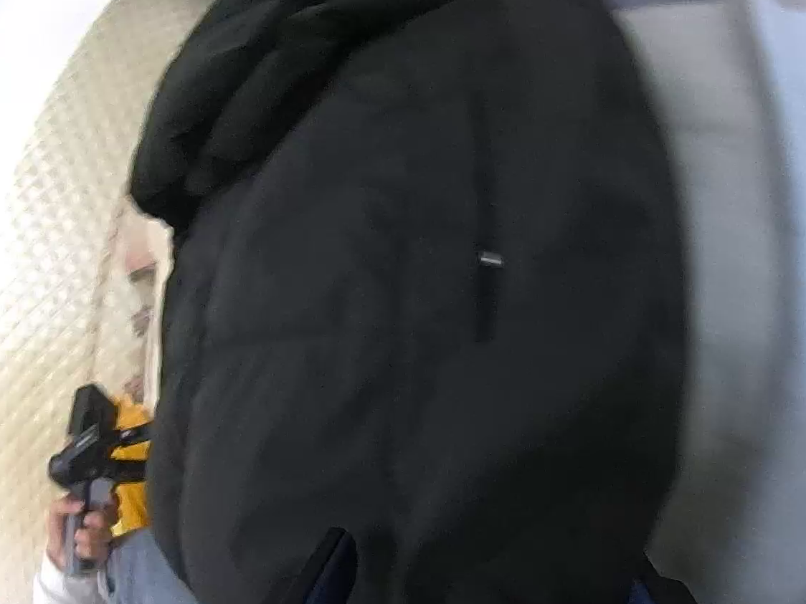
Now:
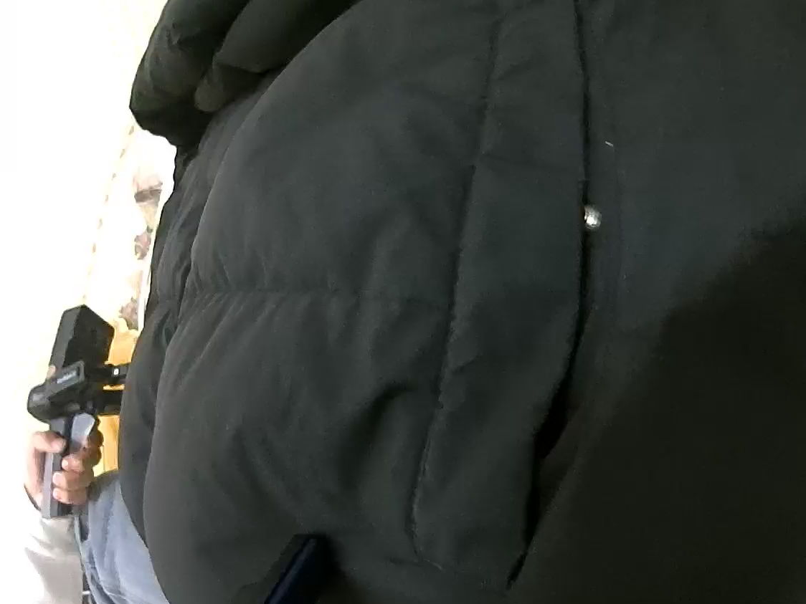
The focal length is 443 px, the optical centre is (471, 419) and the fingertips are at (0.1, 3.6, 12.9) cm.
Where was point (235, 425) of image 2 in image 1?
[260, 447]
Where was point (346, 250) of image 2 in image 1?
[328, 301]
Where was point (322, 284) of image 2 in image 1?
[314, 328]
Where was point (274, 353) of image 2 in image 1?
[287, 390]
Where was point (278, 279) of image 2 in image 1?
[283, 330]
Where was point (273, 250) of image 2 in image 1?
[275, 309]
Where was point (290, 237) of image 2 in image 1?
[287, 297]
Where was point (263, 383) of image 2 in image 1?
[280, 413]
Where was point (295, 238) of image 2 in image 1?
[291, 298]
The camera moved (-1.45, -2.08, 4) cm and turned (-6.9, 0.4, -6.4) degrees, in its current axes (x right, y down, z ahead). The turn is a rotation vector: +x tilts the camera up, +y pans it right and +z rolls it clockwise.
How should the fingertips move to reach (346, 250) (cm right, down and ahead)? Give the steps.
Match in image 1: (328, 301)
Lens distortion: too large to triangulate
Depth: about 11.0 cm
Right of the camera: about -3.4 cm
Down from the camera: about -4.6 cm
From the fingertips = (right, down, depth) - fingertips = (-3.4, -4.6, 11.0) - (0.1, 3.6, 12.9) = (-3.5, -8.2, -1.9) cm
Between the fingers? no
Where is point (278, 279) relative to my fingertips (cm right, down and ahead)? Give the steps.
Match in image 1: (283, 330)
Lens distortion: too large to triangulate
Depth: about 12.4 cm
Right of the camera: about -6.0 cm
Down from the camera: about -4.4 cm
From the fingertips = (right, down, depth) - fingertips = (-6.0, -4.4, 12.4) - (0.1, 3.6, 12.9) = (-6.1, -8.0, -0.5) cm
Between the fingers? no
